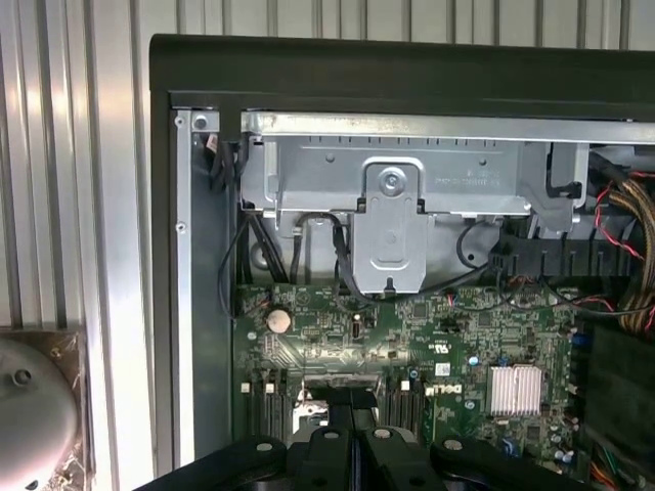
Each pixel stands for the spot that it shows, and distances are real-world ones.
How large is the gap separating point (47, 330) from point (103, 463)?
138mm

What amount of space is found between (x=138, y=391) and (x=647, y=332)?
0.424 meters

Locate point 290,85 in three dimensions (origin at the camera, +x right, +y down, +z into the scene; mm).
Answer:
(-17, -78, 189)

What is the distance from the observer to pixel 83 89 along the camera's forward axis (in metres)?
0.354

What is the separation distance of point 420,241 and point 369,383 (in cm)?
15.6

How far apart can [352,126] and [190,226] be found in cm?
9.2

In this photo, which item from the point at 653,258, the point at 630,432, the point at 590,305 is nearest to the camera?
the point at 653,258

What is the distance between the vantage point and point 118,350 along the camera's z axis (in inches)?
14.72

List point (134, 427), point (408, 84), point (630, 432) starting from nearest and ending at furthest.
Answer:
point (408, 84) → point (630, 432) → point (134, 427)

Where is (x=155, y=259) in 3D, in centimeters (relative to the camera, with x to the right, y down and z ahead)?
(-8.2, 0.4, 19.5)

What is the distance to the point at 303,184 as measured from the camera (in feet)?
0.864

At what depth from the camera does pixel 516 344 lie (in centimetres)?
36.3

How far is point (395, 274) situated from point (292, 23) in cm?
24.0

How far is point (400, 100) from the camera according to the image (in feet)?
0.632

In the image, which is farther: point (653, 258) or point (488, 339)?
point (488, 339)

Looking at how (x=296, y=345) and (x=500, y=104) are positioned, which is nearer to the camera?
(x=500, y=104)

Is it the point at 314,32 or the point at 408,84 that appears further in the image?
the point at 314,32

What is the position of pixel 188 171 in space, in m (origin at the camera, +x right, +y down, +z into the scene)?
(-0.065, -0.038, 0.193)

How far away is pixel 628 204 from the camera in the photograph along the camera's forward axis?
26.5 cm

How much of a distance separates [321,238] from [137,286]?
0.570ft

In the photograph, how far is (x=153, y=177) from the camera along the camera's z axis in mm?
191

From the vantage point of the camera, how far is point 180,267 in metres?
0.196

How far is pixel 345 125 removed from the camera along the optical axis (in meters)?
0.195
